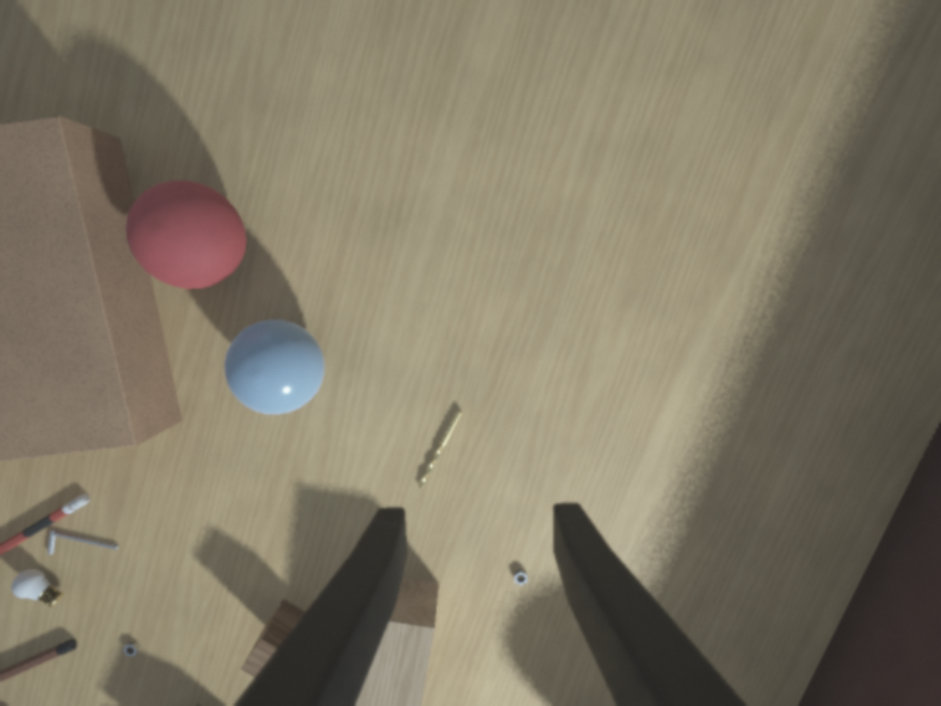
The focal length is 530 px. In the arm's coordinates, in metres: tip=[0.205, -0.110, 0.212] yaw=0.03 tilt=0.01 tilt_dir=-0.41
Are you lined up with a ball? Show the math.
Ball: at (274, 366)
Spot straight below the gripper: (471, 338)
Offset right in the image ≈ -0.120 m
Offset up in the image ≈ -0.005 m
Image right, in the arm's axes = (cos(yaw), sin(yaw)) = (cos(0.03), sin(0.03)) = (1.000, 0.030)
Image up, in the arm's axes = (-sin(yaw), cos(yaw)) = (-0.030, 1.000)
Move = offset right × image right + offset up × image up = -0.120 × (1.000, 0.030) + (-0.005) × (-0.030, 1.000) = (-0.120, -0.009) m
Target = tip + move = (0.205, -0.110) + (-0.120, -0.009) = (0.085, -0.119) m
Length of the move = √((-0.120)² + (-0.009)²) = 0.120 m
Lined up (within 0.02 m)? 0.120 ≥ 0.02, so no
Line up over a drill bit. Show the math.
Drill bit: at (441, 444)
Spot straight below the gripper: (471, 338)
Offset right in the image ≈ -0.024 m
Offset up in the image ≈ -0.077 m
Image right, in the arm's axes = (cos(yaw), sin(yaw)) = (cos(0.03), sin(0.03)) = (1.000, 0.030)
Image up, in the arm's axes = (-sin(yaw), cos(yaw)) = (-0.030, 1.000)
Move = offset right × image right + offset up × image up = -0.024 × (1.000, 0.030) + (-0.077) × (-0.030, 1.000) = (-0.022, -0.078) m
Target = tip + move = (0.205, -0.110) + (-0.022, -0.078) = (0.183, -0.188) m
Length of the move = √((-0.022)² + (-0.078)²) = 0.081 m
Lined up before the move (within 0.02 m)? 0.081 ≥ 0.02, so no
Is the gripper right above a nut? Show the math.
Nut: at (522, 580)
Spot straight below the gripper: (471, 338)
Offset right in the image ≈ 0.033 m
Offset up in the image ≈ -0.189 m
Image right, in the arm's axes = (cos(yaw), sin(yaw)) = (cos(0.03), sin(0.03)) = (1.000, 0.030)
Image up, in the arm's axes = (-sin(yaw), cos(yaw)) = (-0.030, 1.000)
Move = offset right × image right + offset up × image up = 0.033 × (1.000, 0.030) + (-0.189) × (-0.030, 1.000) = (0.039, -0.188) m
Target = tip + move = (0.205, -0.110) + (0.039, -0.188) = (0.244, -0.298) m
Length of the move = √(0.039² + (-0.188)²) = 0.192 m
Lined up (within 0.02 m)? 0.192 ≥ 0.02, so no
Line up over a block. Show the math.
Block: at (403, 649)
Spot straight below the gripper: (471, 338)
Offset right in the image ≈ -0.053 m
Offset up in the image ≈ -0.206 m
Image right, in the arm's axes = (cos(yaw), sin(yaw)) = (cos(0.03), sin(0.03)) = (1.000, 0.030)
Image up, in the arm's axes = (-sin(yaw), cos(yaw)) = (-0.030, 1.000)
Move = offset right × image right + offset up × image up = -0.053 × (1.000, 0.030) + (-0.206) × (-0.030, 1.000) = (-0.047, -0.208) m
Target = tip + move = (0.205, -0.110) + (-0.047, -0.208) = (0.158, -0.318) m
Length of the move = √((-0.047)² + (-0.208)²) = 0.213 m
Lined up before the move (within 0.02 m)? 0.213 ≥ 0.02, so no
